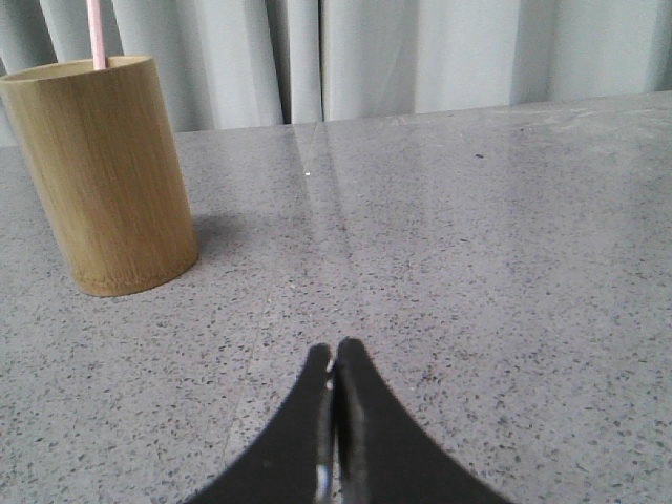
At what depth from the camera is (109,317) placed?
291 mm

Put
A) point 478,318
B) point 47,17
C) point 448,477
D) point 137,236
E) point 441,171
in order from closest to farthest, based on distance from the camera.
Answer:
point 448,477
point 478,318
point 137,236
point 441,171
point 47,17

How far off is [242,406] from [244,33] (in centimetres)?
51.6

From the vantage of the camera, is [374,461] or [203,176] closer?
[374,461]

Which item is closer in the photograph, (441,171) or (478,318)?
(478,318)

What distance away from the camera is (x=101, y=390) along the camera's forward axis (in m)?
0.238

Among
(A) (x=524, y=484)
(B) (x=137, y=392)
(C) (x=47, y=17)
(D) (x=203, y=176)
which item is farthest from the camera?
(C) (x=47, y=17)

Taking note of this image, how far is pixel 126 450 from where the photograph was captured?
0.205 meters

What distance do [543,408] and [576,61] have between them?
0.565 meters

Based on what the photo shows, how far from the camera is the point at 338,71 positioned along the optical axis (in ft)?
2.087

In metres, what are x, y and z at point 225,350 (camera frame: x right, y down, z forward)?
(-0.053, 0.054, 0.256)

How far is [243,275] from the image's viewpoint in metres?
0.321

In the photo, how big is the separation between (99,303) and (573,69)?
1.988 feet

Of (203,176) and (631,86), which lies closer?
(203,176)

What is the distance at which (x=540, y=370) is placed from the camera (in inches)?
8.78

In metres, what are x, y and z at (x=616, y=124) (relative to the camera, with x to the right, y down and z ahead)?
(0.289, -0.117, 0.531)

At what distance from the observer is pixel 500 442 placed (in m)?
0.192

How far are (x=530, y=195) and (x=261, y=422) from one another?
0.898ft

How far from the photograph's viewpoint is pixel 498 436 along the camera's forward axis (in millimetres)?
194

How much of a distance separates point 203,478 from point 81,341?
124 millimetres

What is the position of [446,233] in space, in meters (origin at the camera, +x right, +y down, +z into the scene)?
(0.077, -0.004, 0.347)

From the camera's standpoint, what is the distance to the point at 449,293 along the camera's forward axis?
0.925 feet

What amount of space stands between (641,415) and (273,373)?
14.9 centimetres
